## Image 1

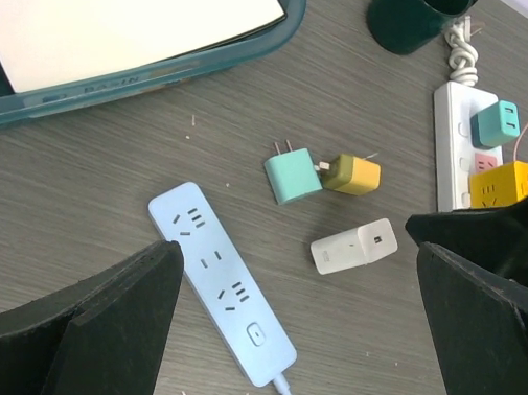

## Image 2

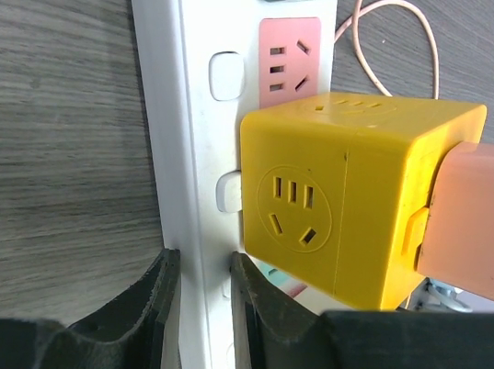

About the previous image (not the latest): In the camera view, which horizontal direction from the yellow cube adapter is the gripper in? left
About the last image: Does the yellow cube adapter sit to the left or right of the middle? right
